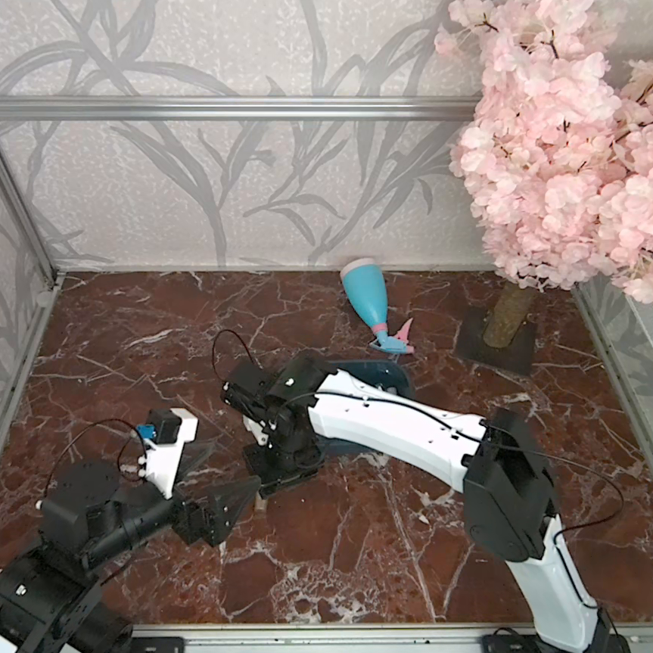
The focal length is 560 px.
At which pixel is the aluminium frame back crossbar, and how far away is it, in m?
(397, 108), 1.217 m
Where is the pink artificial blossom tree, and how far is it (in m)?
(573, 161), 0.716 m
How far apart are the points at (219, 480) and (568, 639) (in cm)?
52.9
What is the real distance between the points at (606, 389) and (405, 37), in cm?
72.7
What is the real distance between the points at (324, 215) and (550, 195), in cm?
56.5
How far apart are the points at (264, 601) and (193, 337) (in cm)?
50.8
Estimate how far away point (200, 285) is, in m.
1.21
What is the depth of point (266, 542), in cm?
86.3
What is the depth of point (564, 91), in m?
0.60
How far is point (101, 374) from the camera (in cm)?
106.5
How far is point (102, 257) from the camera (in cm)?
125.3
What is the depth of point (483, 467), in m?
0.50
